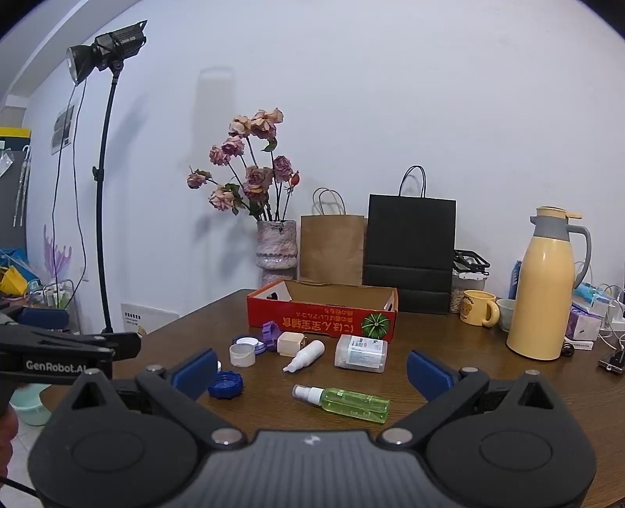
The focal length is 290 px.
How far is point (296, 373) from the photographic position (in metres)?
0.460

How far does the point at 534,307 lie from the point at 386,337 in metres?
0.328

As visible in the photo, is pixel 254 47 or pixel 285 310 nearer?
pixel 285 310

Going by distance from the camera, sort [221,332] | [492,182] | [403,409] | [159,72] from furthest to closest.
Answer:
[159,72]
[492,182]
[221,332]
[403,409]

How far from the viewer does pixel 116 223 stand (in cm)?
119.7

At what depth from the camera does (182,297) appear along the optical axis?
116.4cm

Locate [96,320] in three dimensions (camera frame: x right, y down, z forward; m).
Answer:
(-1.330, 0.231, 1.399)

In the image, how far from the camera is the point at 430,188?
838 mm

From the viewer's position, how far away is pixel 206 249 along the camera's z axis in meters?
1.086

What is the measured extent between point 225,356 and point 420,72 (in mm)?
1029

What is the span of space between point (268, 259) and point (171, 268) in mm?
549

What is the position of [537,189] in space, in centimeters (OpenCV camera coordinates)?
(75.9, -31.4, 73.1)

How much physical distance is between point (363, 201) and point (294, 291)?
14.29 inches

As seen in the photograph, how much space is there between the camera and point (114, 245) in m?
1.227

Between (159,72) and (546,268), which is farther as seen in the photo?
(159,72)

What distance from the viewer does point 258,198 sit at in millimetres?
797

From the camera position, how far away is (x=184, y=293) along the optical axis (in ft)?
3.790
